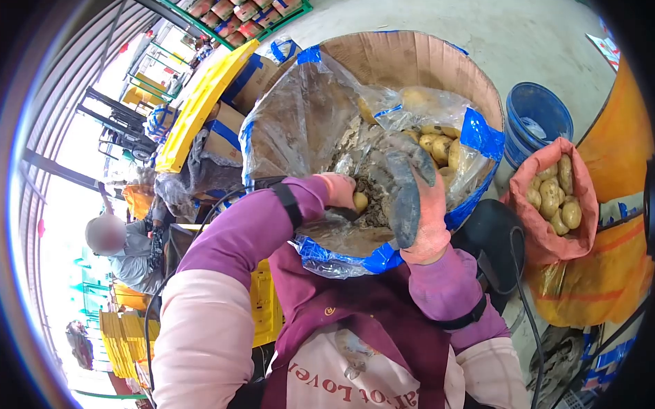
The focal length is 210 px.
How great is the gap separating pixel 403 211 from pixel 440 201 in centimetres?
4.2

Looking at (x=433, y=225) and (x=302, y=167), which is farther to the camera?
(x=302, y=167)

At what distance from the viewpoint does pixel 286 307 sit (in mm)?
442

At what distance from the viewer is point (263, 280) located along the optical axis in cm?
64.3

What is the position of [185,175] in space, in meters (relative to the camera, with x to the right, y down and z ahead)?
(-0.452, -0.093, 0.559)

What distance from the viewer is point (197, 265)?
0.206 m

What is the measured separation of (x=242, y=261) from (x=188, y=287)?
0.294 ft

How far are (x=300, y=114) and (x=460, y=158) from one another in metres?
0.349

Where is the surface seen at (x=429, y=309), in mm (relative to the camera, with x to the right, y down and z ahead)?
(130, 136, 225)

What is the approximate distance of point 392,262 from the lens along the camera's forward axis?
0.850 ft

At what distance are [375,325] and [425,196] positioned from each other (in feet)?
0.501

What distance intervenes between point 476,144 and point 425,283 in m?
0.182

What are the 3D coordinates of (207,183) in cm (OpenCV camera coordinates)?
(-40.5, -7.2, 63.5)

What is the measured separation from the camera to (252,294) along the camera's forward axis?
23.97 inches

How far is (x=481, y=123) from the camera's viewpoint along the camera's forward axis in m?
0.195

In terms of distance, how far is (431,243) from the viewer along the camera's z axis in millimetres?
198

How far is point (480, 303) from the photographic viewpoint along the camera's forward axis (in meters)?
0.203

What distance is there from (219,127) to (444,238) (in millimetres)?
697

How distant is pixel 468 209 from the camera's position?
24.1 cm
